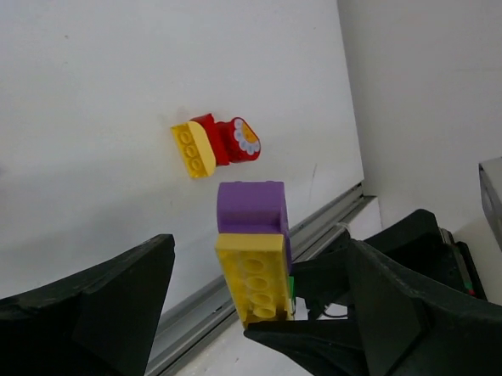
Input: What forward distance along the gripper's axis separates the fingertips from the purple lego?
Options: 10 centimeters | 5 centimeters | 1 centimeter | 2 centimeters
Output: 2 centimeters
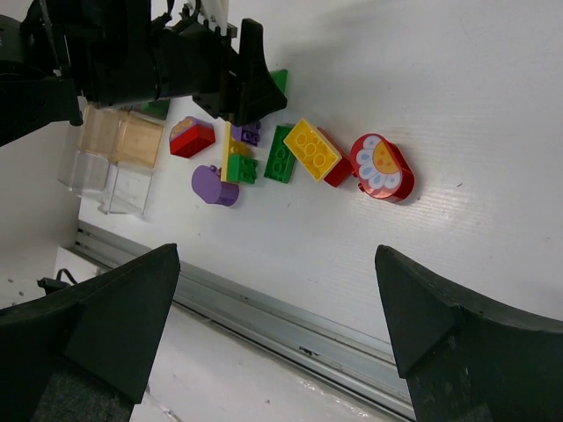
Input: What forward distance along the gripper's axis separates the fingertips from the green brick located at (241, 167)?
Options: 98 centimeters | 37 centimeters | 22 centimeters | 60 centimeters
Output: 22 centimeters
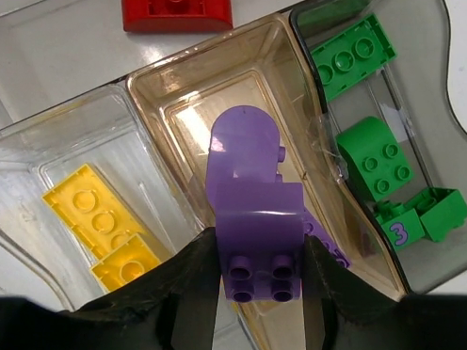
Input: What forward distance along the gripper's axis separates the fingertips from the green brick located at (361, 50)?
Options: 7 centimeters | 14 centimeters
Output: 14 centimeters
